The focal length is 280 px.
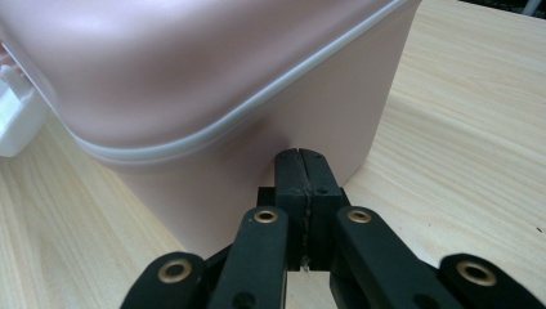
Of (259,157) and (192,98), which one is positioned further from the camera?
(259,157)

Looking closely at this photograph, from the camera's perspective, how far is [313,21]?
0.081 meters

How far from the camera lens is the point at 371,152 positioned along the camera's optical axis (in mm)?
222

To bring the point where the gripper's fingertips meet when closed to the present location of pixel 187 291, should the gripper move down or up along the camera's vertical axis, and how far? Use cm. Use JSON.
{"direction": "down", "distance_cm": 1.9}

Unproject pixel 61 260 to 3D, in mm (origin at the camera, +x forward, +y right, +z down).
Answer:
(182, -139, 70)

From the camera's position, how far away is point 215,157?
0.078 meters

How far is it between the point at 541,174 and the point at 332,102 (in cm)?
19.3

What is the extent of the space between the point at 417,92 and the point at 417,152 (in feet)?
0.256

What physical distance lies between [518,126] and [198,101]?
0.274 m

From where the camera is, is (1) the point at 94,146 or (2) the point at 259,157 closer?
(1) the point at 94,146

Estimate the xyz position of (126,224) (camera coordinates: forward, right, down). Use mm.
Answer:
(196, -102, 50)

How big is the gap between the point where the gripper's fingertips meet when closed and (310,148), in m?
0.021

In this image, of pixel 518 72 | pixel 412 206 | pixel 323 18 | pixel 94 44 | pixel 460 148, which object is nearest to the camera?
pixel 94 44

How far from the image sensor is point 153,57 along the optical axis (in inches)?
2.40

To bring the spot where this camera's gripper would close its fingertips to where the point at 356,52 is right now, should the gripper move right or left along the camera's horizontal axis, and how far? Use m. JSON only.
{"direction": "right", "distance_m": 0.020}

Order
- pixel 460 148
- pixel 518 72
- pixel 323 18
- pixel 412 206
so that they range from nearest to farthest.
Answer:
1. pixel 323 18
2. pixel 412 206
3. pixel 460 148
4. pixel 518 72

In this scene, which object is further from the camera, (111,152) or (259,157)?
(259,157)

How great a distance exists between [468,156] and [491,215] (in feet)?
0.165

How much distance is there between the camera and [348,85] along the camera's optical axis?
0.376 ft

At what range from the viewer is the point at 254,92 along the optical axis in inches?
2.97

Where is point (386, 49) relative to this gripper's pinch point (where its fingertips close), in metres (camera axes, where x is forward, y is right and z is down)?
(0.015, 0.043, -0.054)

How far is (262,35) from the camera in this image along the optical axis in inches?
2.87

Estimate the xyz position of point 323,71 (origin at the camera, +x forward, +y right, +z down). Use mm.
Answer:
(90, 16, -26)

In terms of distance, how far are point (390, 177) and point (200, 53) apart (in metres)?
0.180

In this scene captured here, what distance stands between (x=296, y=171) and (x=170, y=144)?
39 mm

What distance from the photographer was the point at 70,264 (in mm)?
180

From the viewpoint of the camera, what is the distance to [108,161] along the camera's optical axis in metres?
0.070
